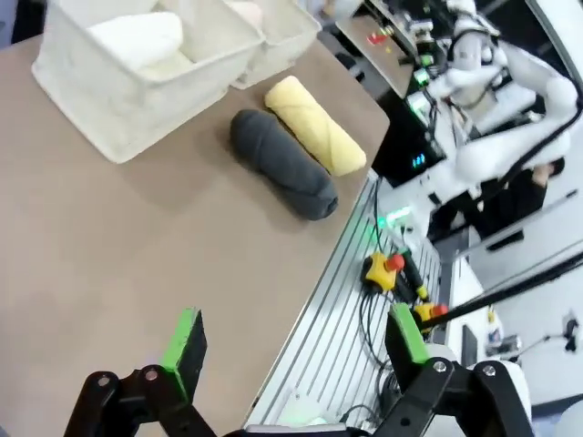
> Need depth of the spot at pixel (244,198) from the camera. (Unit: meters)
Around 0.485 m.
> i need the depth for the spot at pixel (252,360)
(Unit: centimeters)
It's about 37.9 cm away.
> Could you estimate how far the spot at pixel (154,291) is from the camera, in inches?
About 13.3 in from the camera.
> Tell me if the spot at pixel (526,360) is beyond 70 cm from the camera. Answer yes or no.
yes
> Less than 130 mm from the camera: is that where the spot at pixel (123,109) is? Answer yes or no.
no
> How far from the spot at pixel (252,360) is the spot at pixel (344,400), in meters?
0.350 m
